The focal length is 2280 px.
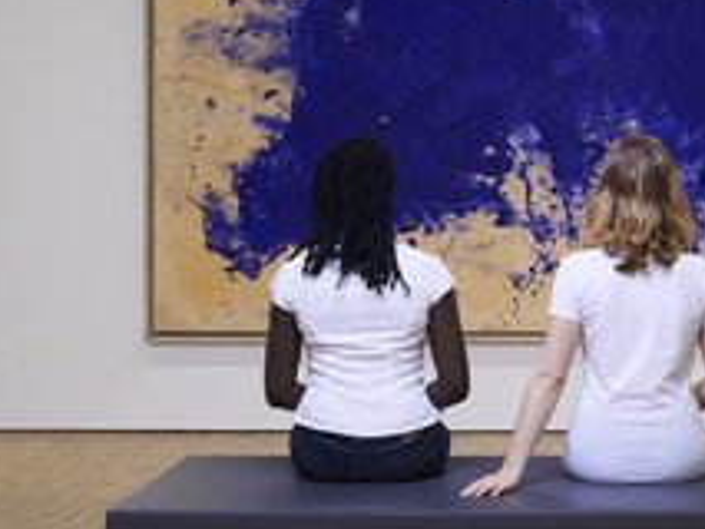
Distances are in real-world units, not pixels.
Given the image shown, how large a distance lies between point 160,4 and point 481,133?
172cm

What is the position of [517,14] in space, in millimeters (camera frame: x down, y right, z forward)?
(-1238, 816, 11278)

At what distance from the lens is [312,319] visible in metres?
6.26

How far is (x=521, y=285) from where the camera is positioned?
37.1ft

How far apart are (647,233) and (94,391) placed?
601 centimetres

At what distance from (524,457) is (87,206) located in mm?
5845

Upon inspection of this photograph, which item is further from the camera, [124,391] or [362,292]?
[124,391]

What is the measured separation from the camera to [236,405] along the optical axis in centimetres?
1159

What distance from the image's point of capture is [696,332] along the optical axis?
6.13m

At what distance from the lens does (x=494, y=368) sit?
37.4 ft

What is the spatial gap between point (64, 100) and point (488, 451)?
2.86 m

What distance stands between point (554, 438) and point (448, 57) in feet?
6.39

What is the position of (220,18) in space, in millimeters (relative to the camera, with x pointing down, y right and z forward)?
(-1227, -657, 11443)

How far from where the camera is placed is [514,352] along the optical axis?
37.4 feet

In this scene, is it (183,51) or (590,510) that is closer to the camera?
(590,510)

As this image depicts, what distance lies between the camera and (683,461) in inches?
243

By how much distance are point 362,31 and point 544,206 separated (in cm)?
126

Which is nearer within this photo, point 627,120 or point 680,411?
point 680,411

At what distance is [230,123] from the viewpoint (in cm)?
1145

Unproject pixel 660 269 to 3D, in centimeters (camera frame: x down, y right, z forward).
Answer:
(2, 83, 612)

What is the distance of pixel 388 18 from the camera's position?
37.2 feet
